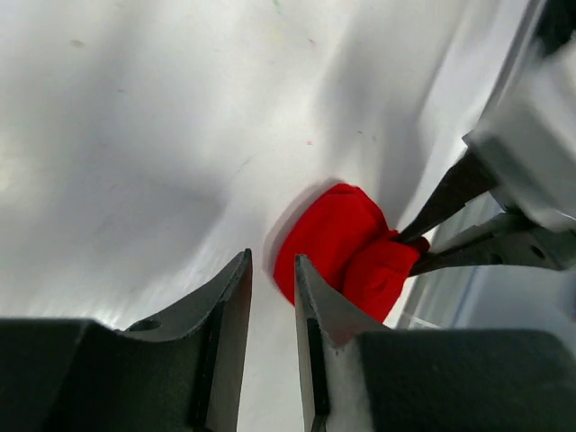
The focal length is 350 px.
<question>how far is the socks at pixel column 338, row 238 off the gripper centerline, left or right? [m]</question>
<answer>For the socks at pixel column 338, row 238: 0.038 m right.</answer>
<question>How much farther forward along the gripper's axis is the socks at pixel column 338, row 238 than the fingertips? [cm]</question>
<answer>Around 5.1 cm forward.</answer>
